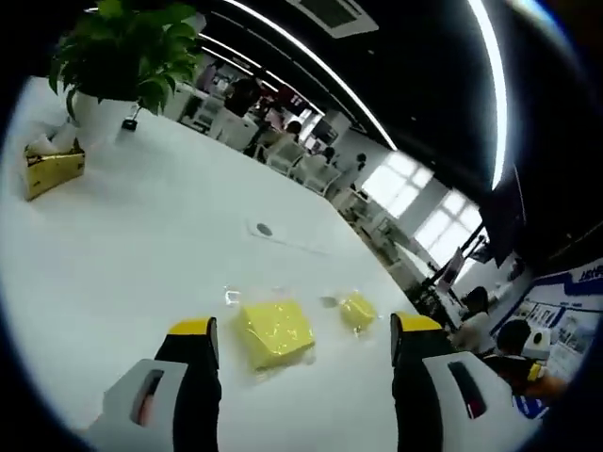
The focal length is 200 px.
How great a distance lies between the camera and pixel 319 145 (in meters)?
3.689

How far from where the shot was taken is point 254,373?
179 millimetres

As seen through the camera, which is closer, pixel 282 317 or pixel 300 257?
pixel 282 317

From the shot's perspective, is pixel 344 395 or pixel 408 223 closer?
pixel 344 395

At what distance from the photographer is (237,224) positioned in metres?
0.409

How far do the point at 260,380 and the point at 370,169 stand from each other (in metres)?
6.339

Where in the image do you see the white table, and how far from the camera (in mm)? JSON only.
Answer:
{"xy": [141, 245], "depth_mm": 201}

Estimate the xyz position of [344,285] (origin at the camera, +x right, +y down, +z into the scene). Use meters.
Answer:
(0.102, 0.157, 0.503)

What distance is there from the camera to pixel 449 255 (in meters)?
3.859

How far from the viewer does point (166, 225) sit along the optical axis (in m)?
0.261

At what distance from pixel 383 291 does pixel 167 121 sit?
1.096 meters

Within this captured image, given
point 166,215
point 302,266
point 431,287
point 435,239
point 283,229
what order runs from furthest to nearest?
point 435,239 > point 431,287 > point 283,229 > point 302,266 > point 166,215

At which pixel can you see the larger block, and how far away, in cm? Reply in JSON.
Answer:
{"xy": [275, 331], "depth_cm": 20.7}

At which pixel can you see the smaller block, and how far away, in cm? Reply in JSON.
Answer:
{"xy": [357, 310], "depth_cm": 38.1}

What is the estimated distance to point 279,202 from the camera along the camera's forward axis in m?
0.677

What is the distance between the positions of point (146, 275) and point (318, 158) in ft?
10.636

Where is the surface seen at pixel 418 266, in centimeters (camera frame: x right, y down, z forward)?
(140.5, 49.7, 216.3)

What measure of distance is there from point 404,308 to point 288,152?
253.2 cm

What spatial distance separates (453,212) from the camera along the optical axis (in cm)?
403.3

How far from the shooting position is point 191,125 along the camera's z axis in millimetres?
2241
